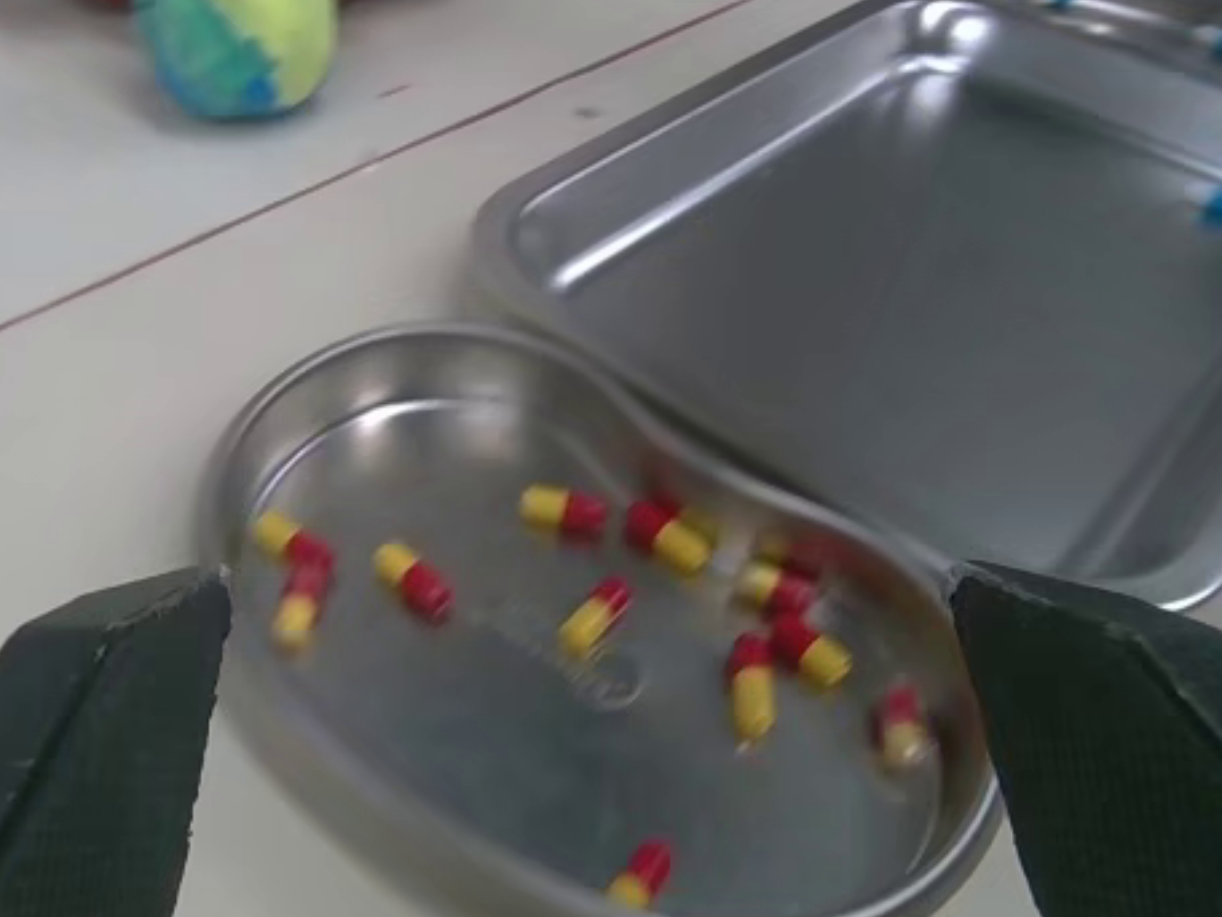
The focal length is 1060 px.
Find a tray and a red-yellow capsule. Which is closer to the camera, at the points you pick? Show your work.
Tray: pixel (507, 770), depth ≈ 20.9 cm
Red-yellow capsule: pixel (596, 615), depth ≈ 23.1 cm
Depths: 20.9 < 23.1
Closer: tray
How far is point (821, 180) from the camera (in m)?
0.38
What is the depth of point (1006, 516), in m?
0.27
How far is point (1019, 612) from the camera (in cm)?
8.6
